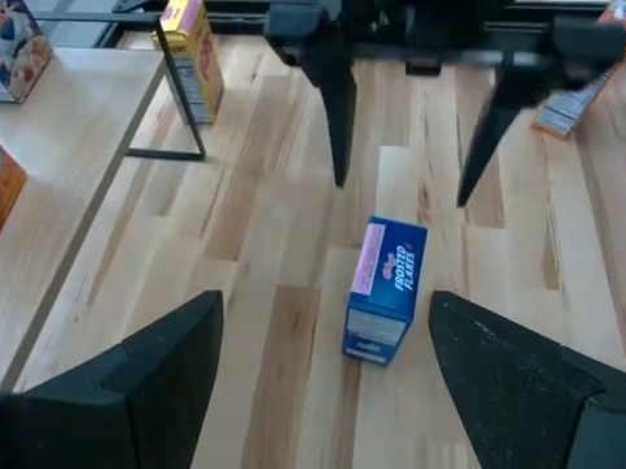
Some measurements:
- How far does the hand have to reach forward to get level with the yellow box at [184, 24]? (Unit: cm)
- 39.7 cm.
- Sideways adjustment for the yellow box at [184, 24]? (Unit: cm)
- About 12.7 cm left.
